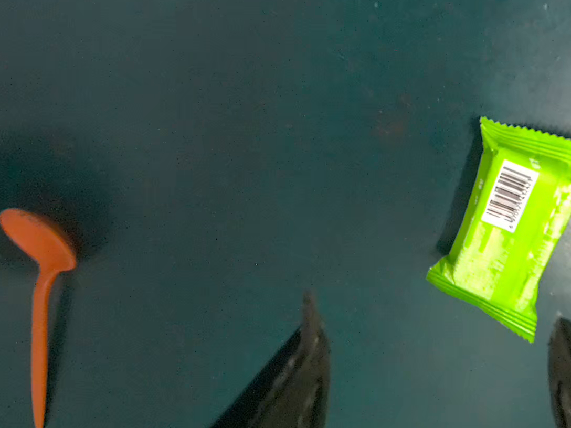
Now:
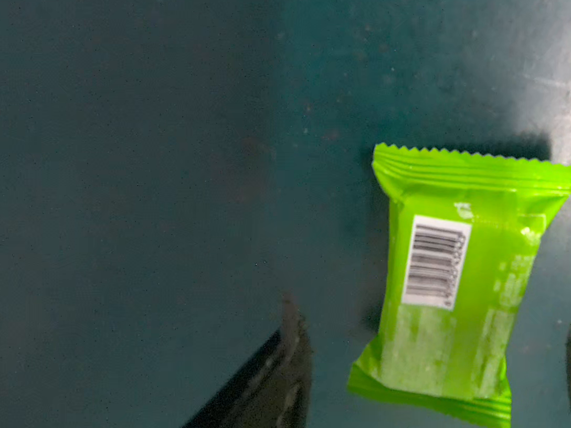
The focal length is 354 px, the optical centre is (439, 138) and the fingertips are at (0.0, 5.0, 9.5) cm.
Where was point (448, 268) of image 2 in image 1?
[516, 201]
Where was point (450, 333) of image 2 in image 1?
[508, 250]
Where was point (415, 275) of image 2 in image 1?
[494, 201]
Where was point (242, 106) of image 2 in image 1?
[403, 76]
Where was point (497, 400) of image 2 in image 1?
[528, 316]
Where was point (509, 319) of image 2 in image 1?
[550, 247]
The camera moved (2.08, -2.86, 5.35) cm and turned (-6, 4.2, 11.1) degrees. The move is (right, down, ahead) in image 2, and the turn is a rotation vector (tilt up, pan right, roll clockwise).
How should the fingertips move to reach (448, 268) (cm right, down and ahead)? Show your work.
Same point in image 1: (516, 201)
Lens distortion: small
Corrected for the turn = (516, 201) rotated by (6, -4.2, -11.1) degrees = (495, 150)
Shift in y = 150 - 268 = -118 px
Pixels from centre = 150 - 138 = 12 px
Depth = (focal length · move down - pixels from centre · move ahead) / shift = (354 · (-2.86) - 12 · 5.35) / (-118) = (-1012.44 - 64.2) / (-118) = -1076.64 / (-118) = 9.1 cm
Right of the camera ≈ 0.2 cm
Down from the camera ≈ 3.1 cm
Offset = (right, down, depth) - fingertips = (0.2, 3.1, 9.1) - (0.0, 5.0, 9.5) = (0.2, -1.9, -0.4) cm
Between the fingers? no
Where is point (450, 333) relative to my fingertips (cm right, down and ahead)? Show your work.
Same point in image 1: (508, 250)
Lens distortion: small
Corrected for the turn = (508, 250) rotated by (6, -4.2, -11.1) degrees = (496, 197)
Shift in y = 197 - 333 = -136 px
Pixels from centre = 197 - 138 = 59 px
Depth = (focal length · move down - pixels from centre · move ahead) / shift = (354 · (-2.86) - 59 · 5.35) / (-136) = (-1012.44 - 315.65) / (-136) = -1328.09 / (-136) = 9.8 cm
Right of the camera ≈ 0.3 cm
Down from the camera ≈ 5.1 cm
Offset = (right, down, depth) - fingertips = (0.3, 5.1, 9.8) - (0.0, 5.0, 9.5) = (0.3, 0.1, 0.3) cm
Between the fingers? yes
